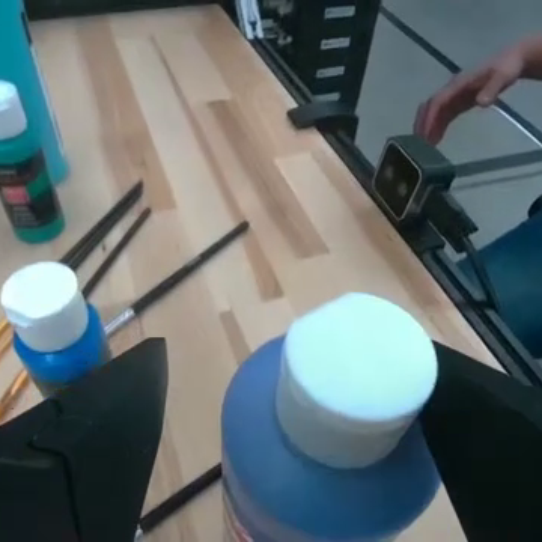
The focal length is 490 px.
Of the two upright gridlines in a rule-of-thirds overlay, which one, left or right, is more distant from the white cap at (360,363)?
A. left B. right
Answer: A.
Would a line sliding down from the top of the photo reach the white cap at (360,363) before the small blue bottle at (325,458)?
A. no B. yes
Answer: B.
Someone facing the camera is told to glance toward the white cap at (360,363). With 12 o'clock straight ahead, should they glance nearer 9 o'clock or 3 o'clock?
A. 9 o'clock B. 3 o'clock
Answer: A.
